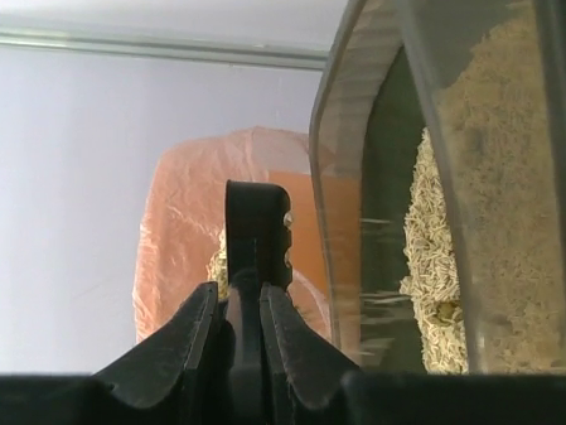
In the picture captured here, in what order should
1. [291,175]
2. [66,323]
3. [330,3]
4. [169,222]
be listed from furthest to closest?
[66,323]
[330,3]
[291,175]
[169,222]

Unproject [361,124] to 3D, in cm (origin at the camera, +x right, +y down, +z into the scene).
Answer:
(6.4, -7.3, 41.9)

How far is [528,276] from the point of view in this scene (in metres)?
0.166

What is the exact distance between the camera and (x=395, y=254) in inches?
16.22

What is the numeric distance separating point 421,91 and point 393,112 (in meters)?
0.222

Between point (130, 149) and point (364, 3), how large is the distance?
2.313ft

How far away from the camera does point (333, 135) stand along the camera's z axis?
16.00 inches

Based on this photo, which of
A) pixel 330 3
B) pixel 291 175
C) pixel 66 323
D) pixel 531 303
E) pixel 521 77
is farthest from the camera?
pixel 66 323

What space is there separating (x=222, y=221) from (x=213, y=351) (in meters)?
0.317

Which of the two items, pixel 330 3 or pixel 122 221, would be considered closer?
pixel 330 3

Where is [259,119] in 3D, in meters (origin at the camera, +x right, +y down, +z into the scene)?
(-0.046, -0.173, 0.929)

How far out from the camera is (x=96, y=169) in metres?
0.890

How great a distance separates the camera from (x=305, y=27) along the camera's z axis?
0.828 m

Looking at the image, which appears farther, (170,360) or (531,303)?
(531,303)

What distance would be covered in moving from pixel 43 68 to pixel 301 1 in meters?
0.490

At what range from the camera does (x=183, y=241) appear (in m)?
0.417

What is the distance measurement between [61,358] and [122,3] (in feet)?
2.048

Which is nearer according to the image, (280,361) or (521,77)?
(280,361)

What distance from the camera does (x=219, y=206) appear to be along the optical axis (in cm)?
42.7

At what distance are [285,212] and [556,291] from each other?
0.101m

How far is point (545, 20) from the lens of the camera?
18.8 centimetres

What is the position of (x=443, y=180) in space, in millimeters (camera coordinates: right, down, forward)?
(59, -11, 188)

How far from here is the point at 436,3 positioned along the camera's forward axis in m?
0.203
